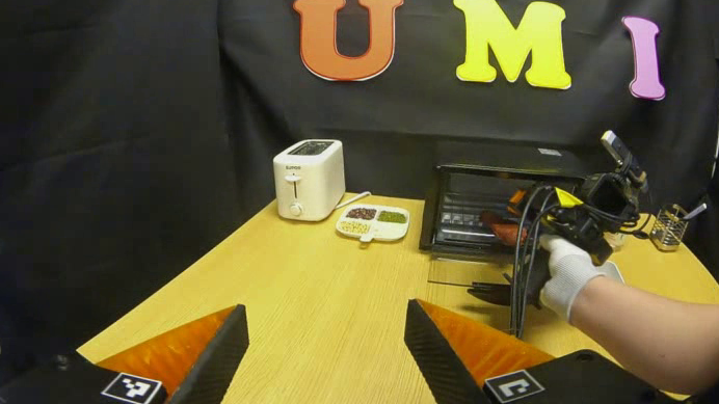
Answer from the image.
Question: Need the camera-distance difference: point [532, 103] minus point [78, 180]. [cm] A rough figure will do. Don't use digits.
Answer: twenty-two centimetres

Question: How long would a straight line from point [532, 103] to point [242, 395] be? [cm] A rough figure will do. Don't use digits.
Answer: ninety-one centimetres

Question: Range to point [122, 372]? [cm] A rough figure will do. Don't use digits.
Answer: seven centimetres

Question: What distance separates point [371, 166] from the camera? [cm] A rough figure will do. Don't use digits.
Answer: ninety centimetres

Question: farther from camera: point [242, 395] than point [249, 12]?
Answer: no

